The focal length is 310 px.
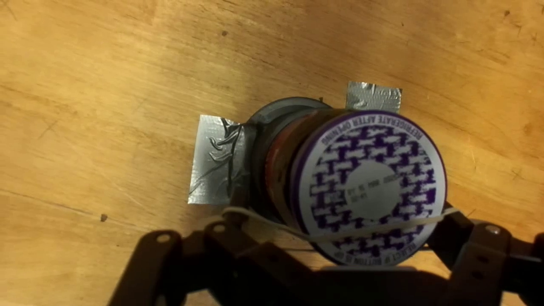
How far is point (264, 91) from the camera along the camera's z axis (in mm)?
248

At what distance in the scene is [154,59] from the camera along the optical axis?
234 millimetres

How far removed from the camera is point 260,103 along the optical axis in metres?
0.249

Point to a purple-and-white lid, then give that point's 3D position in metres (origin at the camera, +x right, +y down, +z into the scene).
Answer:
[373,191], at (0.039, 0.014, 0.122)

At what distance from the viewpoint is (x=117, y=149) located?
0.234 m

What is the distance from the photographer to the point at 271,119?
0.245 m

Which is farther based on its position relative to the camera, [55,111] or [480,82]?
[480,82]

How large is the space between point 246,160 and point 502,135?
0.234 meters

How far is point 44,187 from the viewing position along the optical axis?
22.8 cm

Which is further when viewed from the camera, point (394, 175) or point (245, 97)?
point (245, 97)

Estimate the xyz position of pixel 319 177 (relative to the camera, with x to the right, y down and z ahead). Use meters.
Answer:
(0.017, 0.009, 0.119)

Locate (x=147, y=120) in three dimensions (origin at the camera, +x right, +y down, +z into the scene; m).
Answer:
(-0.096, -0.026, 0.236)

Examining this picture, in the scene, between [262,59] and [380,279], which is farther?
[262,59]

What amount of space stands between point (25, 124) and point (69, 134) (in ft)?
0.095

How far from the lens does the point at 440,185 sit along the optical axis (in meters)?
0.126

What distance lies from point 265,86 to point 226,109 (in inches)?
1.41

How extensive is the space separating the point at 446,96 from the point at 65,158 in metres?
0.312

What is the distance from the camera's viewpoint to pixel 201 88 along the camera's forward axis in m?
0.241

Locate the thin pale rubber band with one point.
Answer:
(375, 229)
